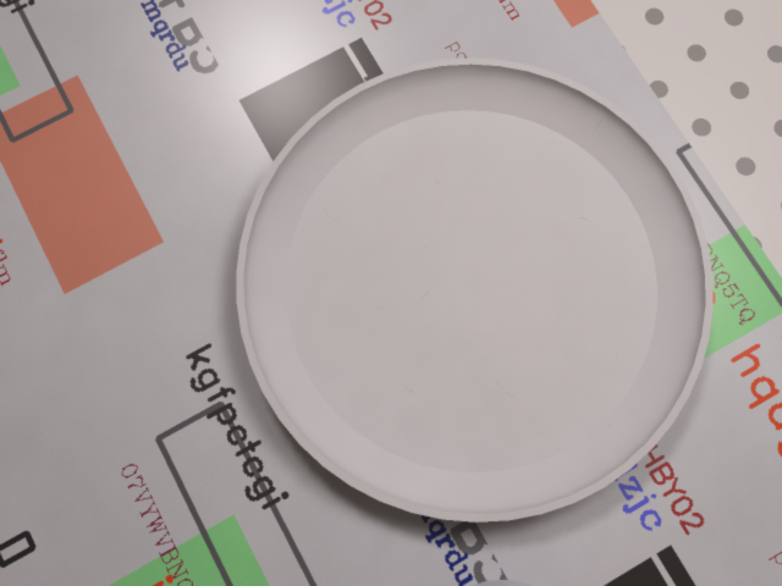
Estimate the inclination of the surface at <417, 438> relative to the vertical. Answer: 90 deg.
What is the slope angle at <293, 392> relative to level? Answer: 35 deg.
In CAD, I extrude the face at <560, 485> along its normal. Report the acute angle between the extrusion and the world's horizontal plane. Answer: 48 deg.
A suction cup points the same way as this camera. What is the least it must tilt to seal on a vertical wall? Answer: 78 deg.
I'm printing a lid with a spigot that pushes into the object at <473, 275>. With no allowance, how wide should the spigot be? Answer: 17 cm.
